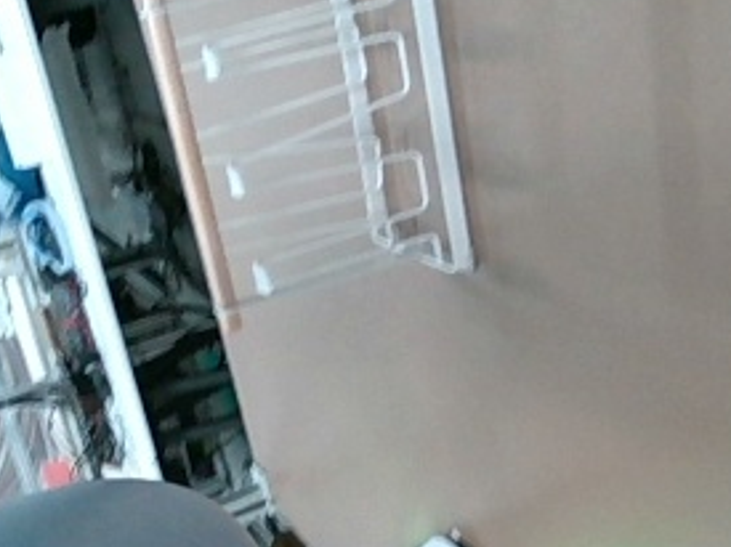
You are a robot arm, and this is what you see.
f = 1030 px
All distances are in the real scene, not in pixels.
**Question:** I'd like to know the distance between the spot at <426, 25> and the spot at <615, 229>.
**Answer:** Roughly 215 mm.

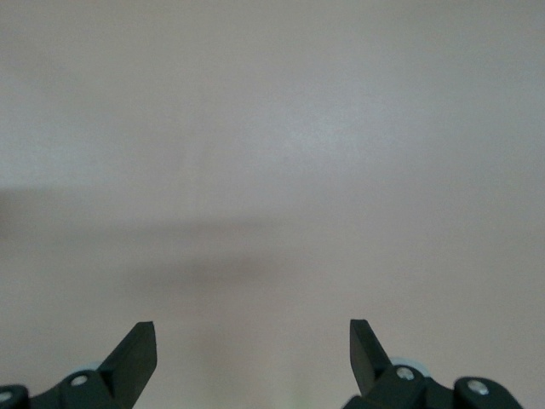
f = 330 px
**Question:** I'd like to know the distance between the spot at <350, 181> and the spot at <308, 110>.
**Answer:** Roughly 154 mm.

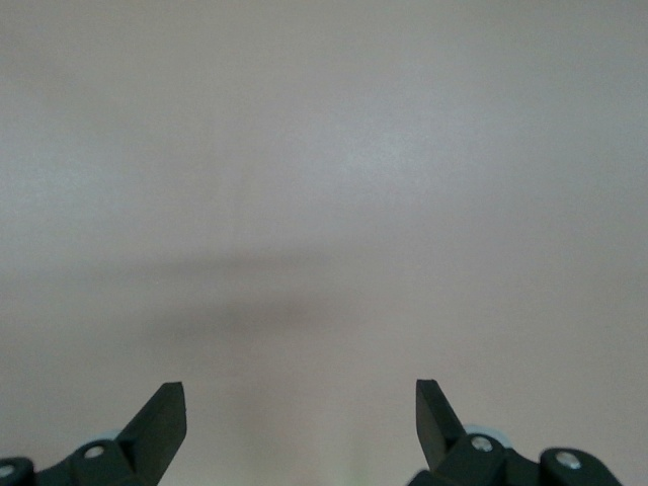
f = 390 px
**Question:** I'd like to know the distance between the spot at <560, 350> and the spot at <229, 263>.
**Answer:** Roughly 563 mm.

